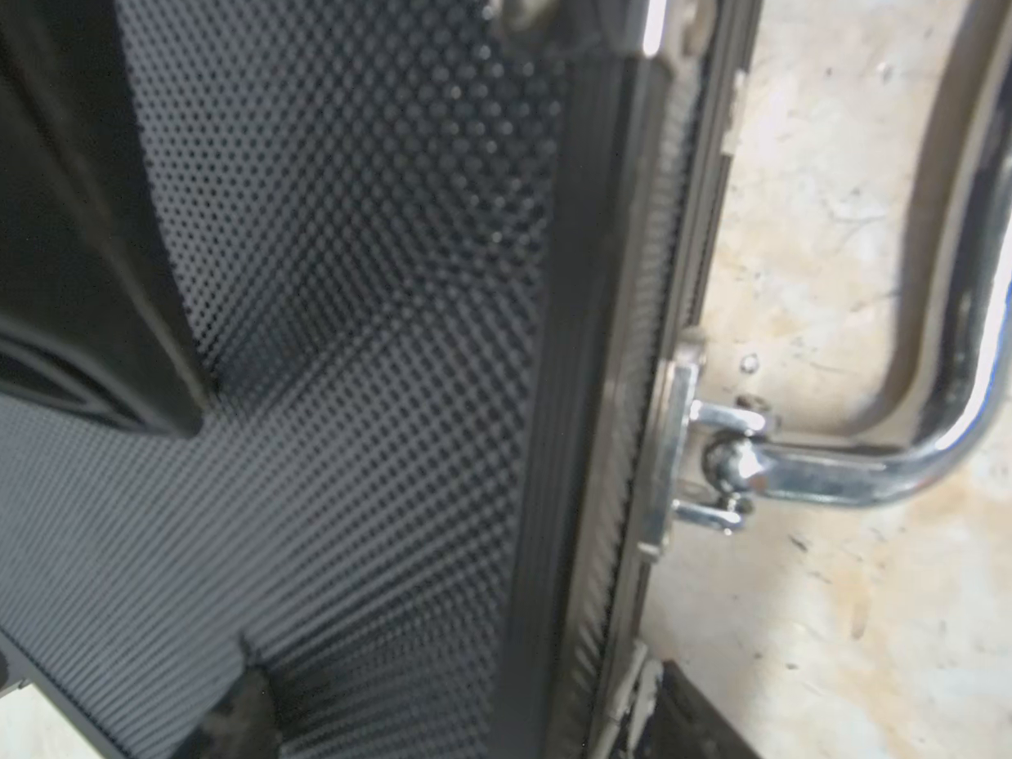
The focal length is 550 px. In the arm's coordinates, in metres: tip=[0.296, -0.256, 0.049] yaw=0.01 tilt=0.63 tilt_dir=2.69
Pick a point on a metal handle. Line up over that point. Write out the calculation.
Metal handle: pixel (968, 335)
Going straight down, the gripper lands at: (532, 574)
Gap right in the image ≈ 0.067 m
Gap up in the image ≈ 0.057 m
Image right, in the arm's axes = (cos(yaw), sin(yaw)) = (cos(0.01), sin(0.01)) = (1.000, 0.010)
Image up, in the arm's axes = (-sin(yaw), cos(yaw)) = (-0.010, 1.000)
Move = gap right · image right + gap up · image up = 0.067 · (1.000, 0.010) + 0.057 · (-0.010, 1.000) = (0.066, 0.058) m
Goal = tip + move = (0.296, -0.256) + (0.066, 0.058) = (0.362, -0.198) m
Length of the move = √(0.066² + 0.058²) = 0.088 m
Lined up before moving (within 0.02 m)? 0.088 ≥ 0.02, so no
